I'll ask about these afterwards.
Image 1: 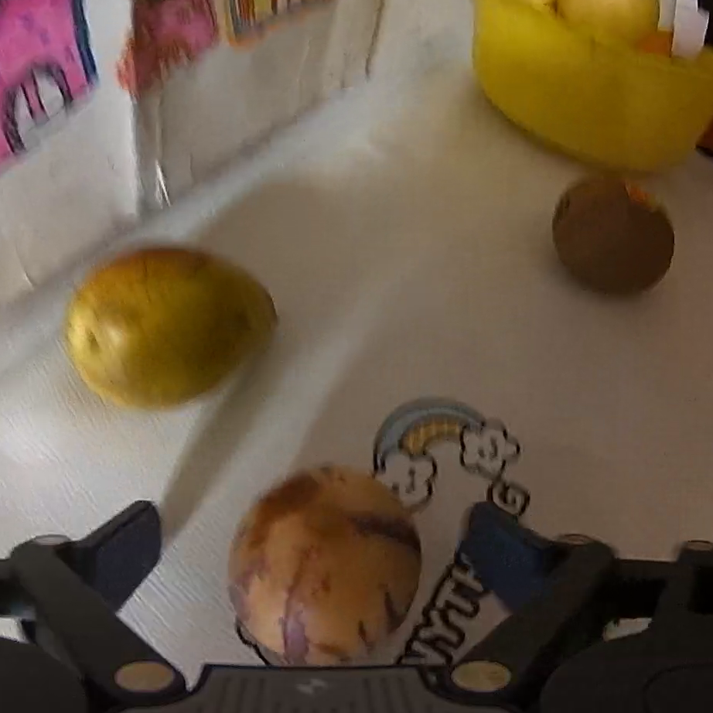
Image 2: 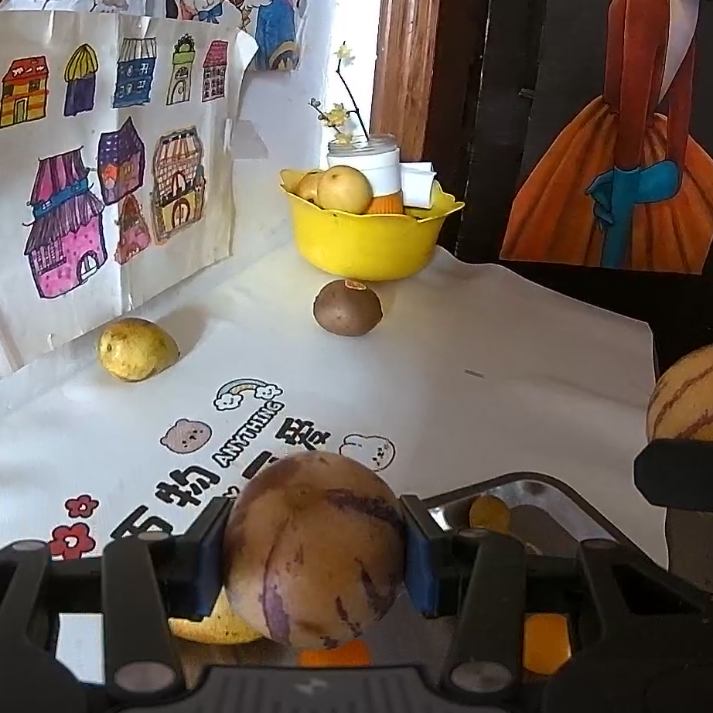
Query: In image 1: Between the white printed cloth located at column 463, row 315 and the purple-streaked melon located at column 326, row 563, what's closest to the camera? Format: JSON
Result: {"estimate": "purple-streaked melon"}
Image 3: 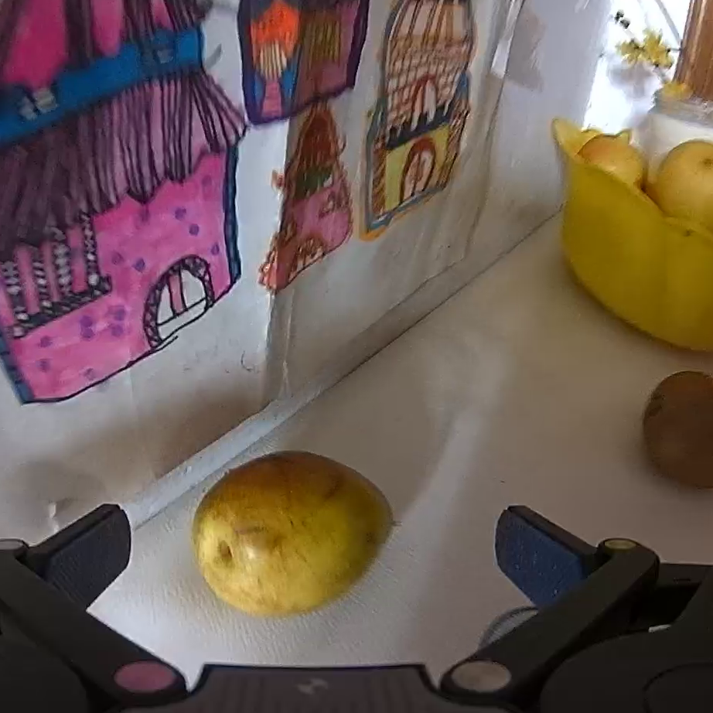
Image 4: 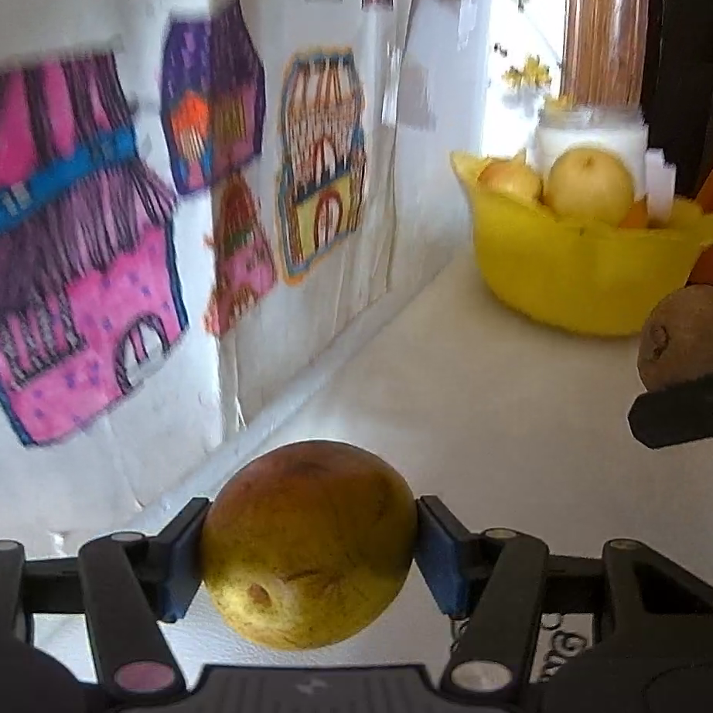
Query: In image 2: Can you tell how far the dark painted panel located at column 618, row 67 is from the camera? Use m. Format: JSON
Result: {"estimate_m": 0.831}
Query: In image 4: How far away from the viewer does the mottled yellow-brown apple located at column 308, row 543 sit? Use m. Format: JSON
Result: {"estimate_m": 0.112}
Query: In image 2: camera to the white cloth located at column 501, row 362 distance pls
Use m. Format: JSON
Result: {"estimate_m": 0.539}
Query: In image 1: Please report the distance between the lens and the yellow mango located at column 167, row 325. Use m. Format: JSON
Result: {"estimate_m": 0.152}
